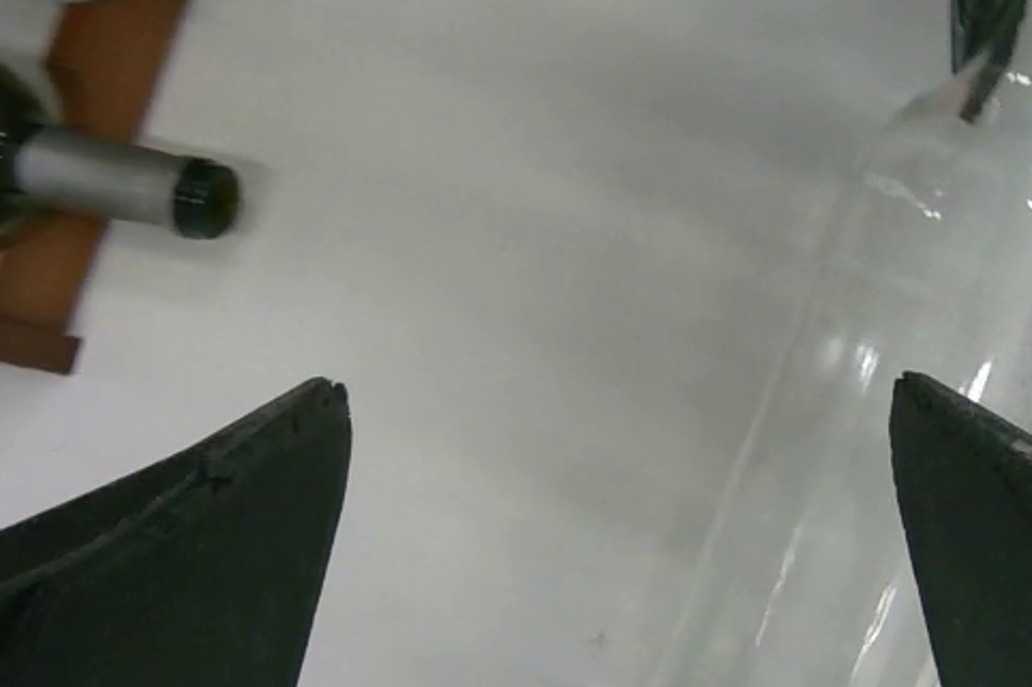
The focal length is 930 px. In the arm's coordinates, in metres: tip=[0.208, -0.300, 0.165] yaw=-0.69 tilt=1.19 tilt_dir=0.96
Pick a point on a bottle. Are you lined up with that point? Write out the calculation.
Bottle: pixel (977, 215)
Spot straight below the gripper: (720, 477)
Offset right in the picture ~ 0.069 m
Offset up in the picture ~ 0.047 m
Picture right, in the arm's axes = (cos(yaw), sin(yaw)) = (cos(-0.69), sin(-0.69)) = (0.771, -0.637)
Picture up, in the arm's axes = (-sin(yaw), cos(yaw)) = (0.637, 0.771)
Move = offset right * picture right + offset up * picture up = 0.069 * (0.771, -0.637) + 0.047 * (0.637, 0.771) = (0.083, -0.008) m
Target = tip + move = (0.208, -0.300) + (0.083, -0.008) = (0.291, -0.308) m
Distance to move = sqrt(0.083**2 + (-0.008)**2) = 0.083 m
Lined up (within 0.02 m)? 0.083 >= 0.02, so no
